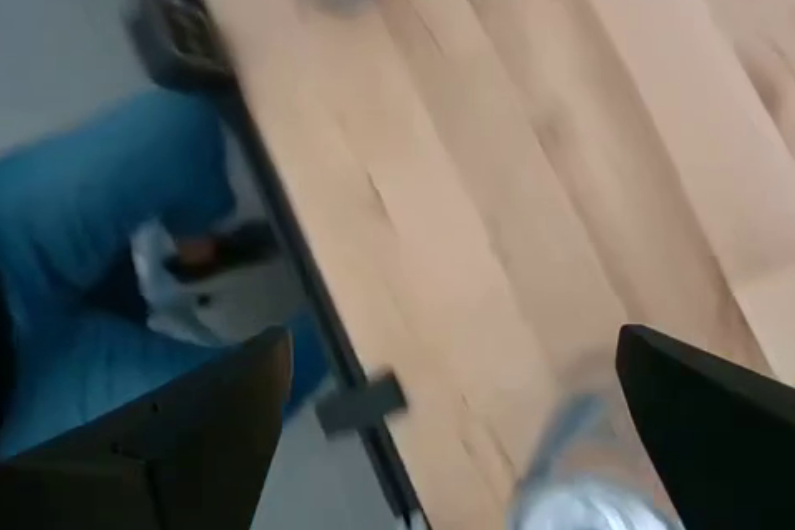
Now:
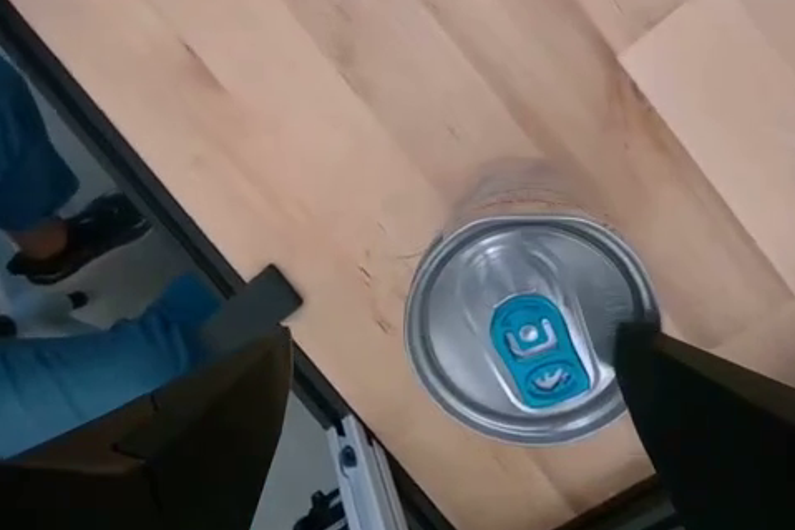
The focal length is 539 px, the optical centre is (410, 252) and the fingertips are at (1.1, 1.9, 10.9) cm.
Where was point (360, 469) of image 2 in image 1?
out of view
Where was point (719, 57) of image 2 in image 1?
out of view
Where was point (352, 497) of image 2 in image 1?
out of view
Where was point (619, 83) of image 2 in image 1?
[729, 315]
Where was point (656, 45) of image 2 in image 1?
[770, 291]
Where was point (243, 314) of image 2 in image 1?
[357, 404]
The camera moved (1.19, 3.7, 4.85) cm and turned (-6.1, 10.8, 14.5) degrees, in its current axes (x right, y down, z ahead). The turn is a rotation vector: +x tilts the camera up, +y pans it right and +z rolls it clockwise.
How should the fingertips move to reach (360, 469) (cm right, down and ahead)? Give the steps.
Match in image 1: out of view, so can't triangulate
Depth by eye ≈ 25.8 cm
Right of the camera = (x − centre x) × depth ÷ focal length = (360 − 410) × 25.8 ÷ 539 = -2.4 cm
Down from the camera = (y − centre y) × depth ÷ focal length = (469 − 252) × 25.8 ÷ 539 = 10.4 cm
Offset = (right, down, depth) − fingertips = (-2.4, 10.4, 25.8) − (1.1, 1.9, 10.9) = (-3.5, 8.5, 14.9) cm
Between the fingers? no
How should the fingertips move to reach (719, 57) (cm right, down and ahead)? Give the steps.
Match in image 1: out of view, so can't triangulate
Depth by eye ≈ 20.1 cm
Right of the camera ≈ 11.7 cm
Down from the camera ≈ -7.3 cm
Offset = (right, down, depth) − fingertips = (11.7, -7.3, 20.1) − (1.1, 1.9, 10.9) = (10.6, -9.2, 9.2) cm
Between the fingers? no
